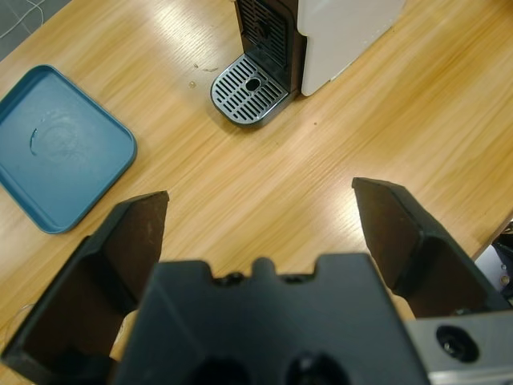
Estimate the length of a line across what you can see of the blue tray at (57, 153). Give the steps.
True size ≈ 17.2 cm
Edge pixels: (10, 194), (93, 101)
Apparent size = √((93 − 10)² + (194 − 101)²) = 125 px
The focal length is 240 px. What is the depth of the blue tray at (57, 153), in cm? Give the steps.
Distance = focal length × true size ÷ apparent size = 240 × 17.2 ÷ 125 = 33.0 cm
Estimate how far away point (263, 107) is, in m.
0.293
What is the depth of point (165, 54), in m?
0.345
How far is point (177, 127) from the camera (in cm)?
32.3
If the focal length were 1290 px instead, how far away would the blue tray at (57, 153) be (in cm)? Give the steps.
Distance = focal length × true size ÷ apparent size = 1290 × 17.2 ÷ 125 = 177.5 cm
